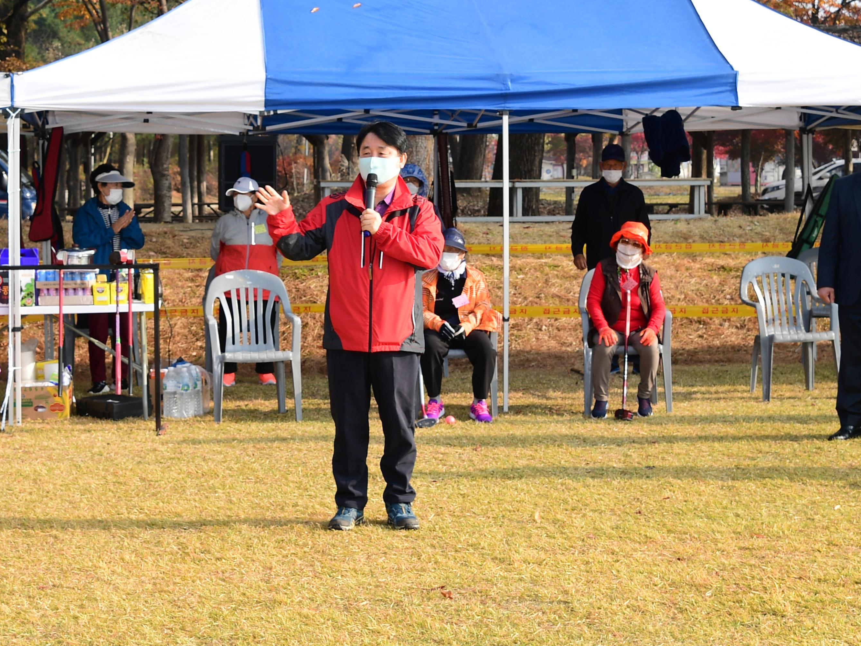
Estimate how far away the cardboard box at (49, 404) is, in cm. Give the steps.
Opposite edges: (21, 401), (72, 401)
True size ≈ 35.5 cm
Apparent size = 72 - 21 = 51 px
Focal length ≈ 1130 px
Distance = focal length * true size / apparent size = 1130 * 35.5 / 51 = 786.6 cm
